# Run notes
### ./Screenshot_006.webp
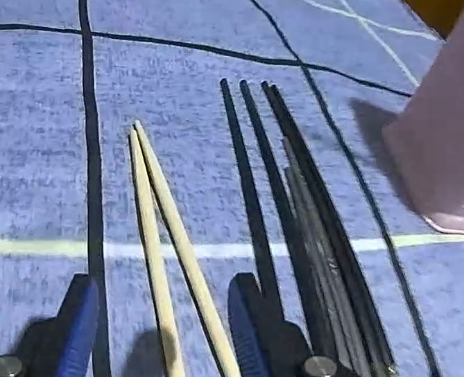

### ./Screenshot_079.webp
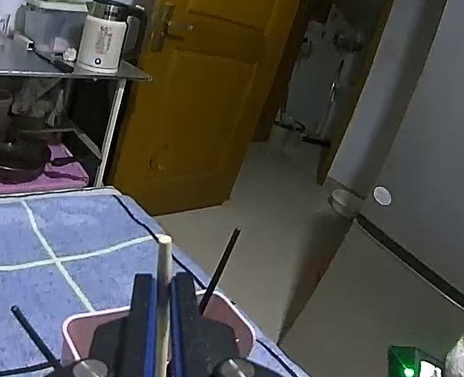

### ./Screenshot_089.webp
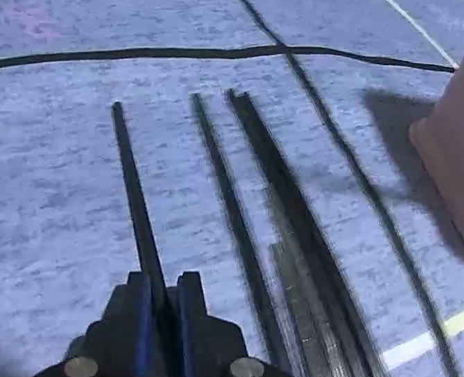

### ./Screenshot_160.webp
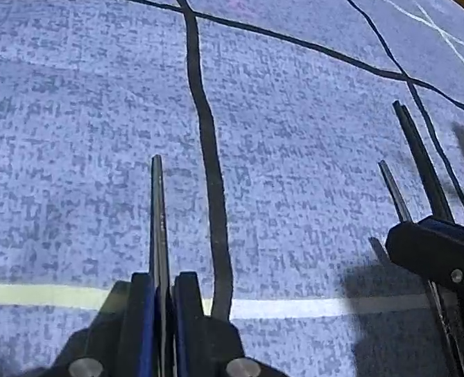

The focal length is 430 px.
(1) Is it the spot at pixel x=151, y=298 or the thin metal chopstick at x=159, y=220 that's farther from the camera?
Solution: the thin metal chopstick at x=159, y=220
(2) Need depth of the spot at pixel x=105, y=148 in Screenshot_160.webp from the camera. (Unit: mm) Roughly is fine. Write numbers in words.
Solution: one hundred forty-seven millimetres
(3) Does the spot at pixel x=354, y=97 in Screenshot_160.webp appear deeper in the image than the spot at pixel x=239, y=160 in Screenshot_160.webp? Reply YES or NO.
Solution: YES
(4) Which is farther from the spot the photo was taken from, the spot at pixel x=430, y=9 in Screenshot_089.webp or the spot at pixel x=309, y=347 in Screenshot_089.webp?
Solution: the spot at pixel x=430, y=9 in Screenshot_089.webp
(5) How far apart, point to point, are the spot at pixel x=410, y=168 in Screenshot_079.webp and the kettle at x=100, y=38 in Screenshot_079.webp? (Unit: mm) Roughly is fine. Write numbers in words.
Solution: one thousand thirteen millimetres
